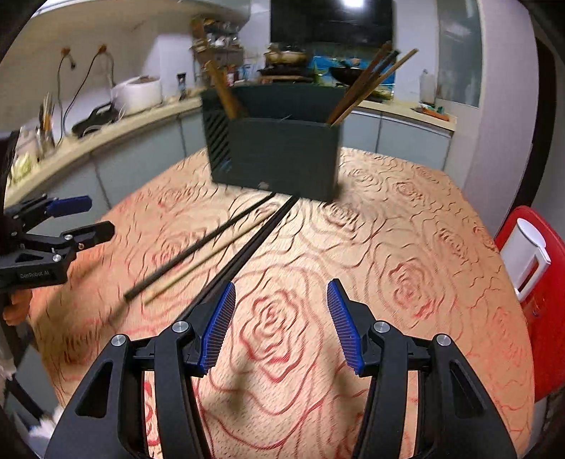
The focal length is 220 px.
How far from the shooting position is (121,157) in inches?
22.92

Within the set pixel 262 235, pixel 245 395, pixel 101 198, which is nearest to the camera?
pixel 245 395

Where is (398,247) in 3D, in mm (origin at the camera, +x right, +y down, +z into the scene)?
(139, 21, 237)

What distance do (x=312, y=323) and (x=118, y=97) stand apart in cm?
129.5

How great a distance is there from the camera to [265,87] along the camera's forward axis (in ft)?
0.894

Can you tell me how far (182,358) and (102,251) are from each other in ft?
0.876

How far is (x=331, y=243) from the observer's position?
9.60 inches

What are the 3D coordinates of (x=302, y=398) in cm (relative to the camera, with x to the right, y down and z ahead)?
(1.4, 11.7, 11.8)

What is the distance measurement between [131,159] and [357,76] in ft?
3.772

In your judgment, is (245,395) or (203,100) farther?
(203,100)

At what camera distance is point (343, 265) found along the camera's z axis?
217 mm

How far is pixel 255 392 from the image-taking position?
0.121 metres

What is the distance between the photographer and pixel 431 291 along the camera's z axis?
18.4 cm

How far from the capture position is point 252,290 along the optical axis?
0.194m

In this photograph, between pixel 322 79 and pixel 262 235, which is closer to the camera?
pixel 262 235

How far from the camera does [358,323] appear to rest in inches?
3.20

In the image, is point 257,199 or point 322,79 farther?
point 322,79

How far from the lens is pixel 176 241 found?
24.6 cm

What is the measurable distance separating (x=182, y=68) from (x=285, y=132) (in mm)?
1347

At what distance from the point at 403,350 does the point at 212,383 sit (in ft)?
0.433

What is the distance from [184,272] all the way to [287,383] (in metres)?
0.146

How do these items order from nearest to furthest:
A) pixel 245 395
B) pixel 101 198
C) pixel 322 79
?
pixel 245 395 < pixel 101 198 < pixel 322 79

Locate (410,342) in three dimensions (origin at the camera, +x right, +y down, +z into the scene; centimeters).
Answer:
(5.2, 4.6, 6.9)
